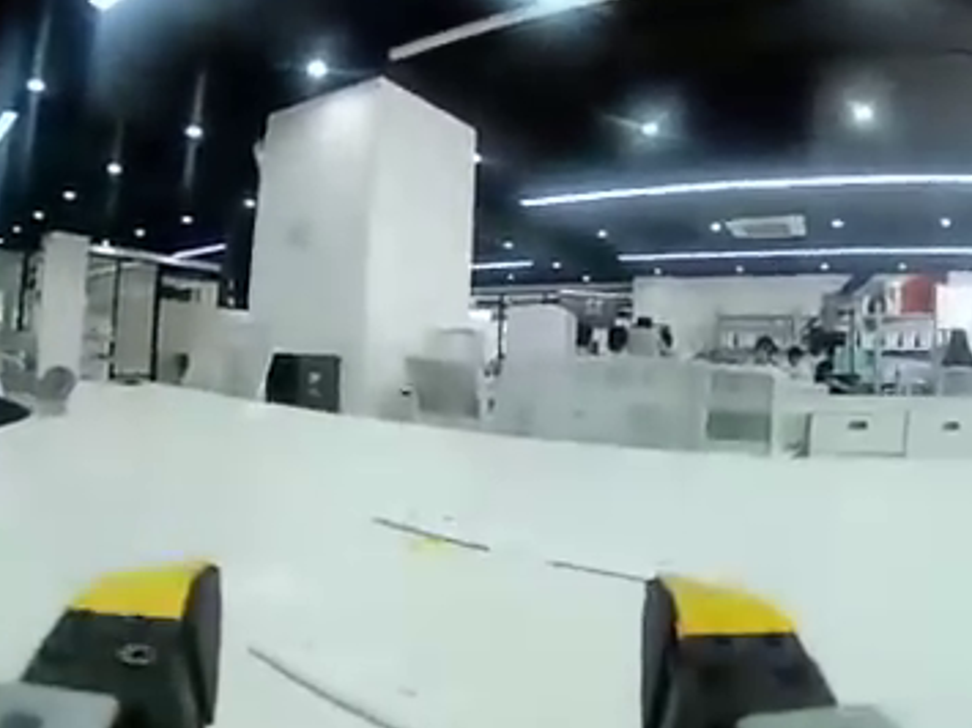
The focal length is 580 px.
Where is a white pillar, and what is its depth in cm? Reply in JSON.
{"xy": [368, 168], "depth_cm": 318.2}
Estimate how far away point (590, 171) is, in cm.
439.4
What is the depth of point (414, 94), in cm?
358.2
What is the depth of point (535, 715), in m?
0.178
